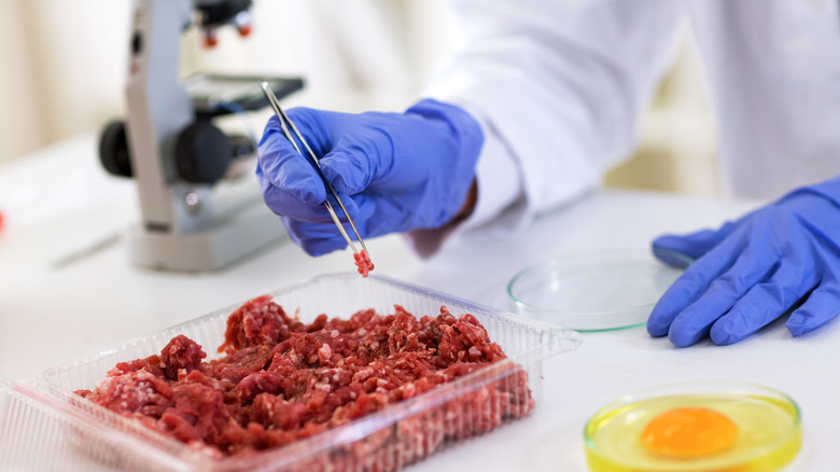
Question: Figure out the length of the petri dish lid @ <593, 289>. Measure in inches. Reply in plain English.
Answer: My estimate is 3.8in.

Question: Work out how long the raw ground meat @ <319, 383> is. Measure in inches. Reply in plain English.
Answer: Estimated 7.9in.

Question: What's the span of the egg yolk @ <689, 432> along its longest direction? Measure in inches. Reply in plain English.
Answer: I'd guess 1.5in.

